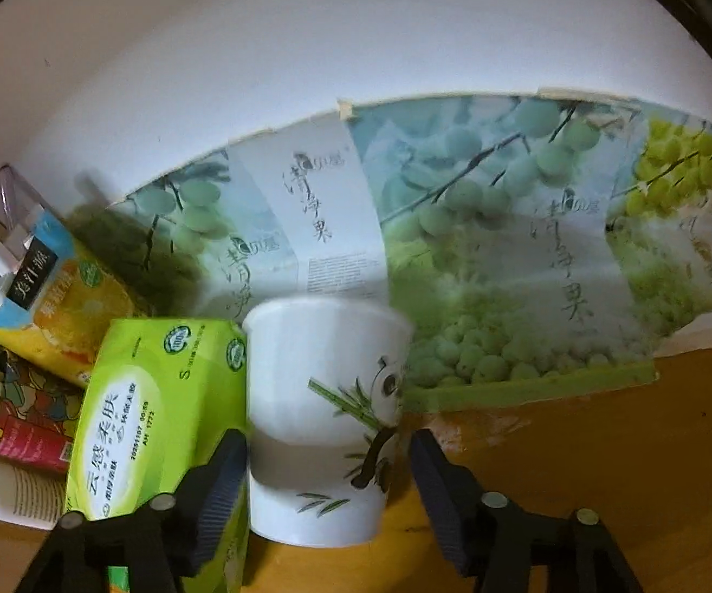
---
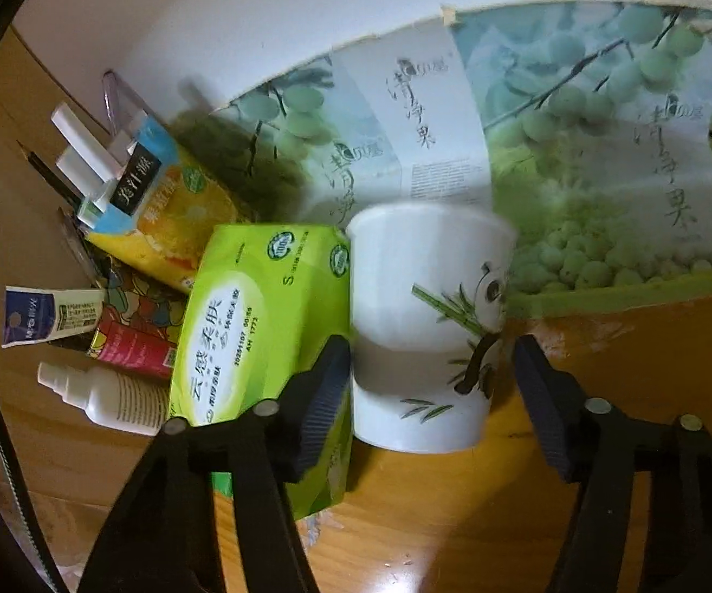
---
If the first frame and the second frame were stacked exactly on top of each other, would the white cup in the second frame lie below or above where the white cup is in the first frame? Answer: Above.
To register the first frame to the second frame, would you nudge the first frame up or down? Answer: Up.
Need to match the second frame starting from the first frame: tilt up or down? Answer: Down.
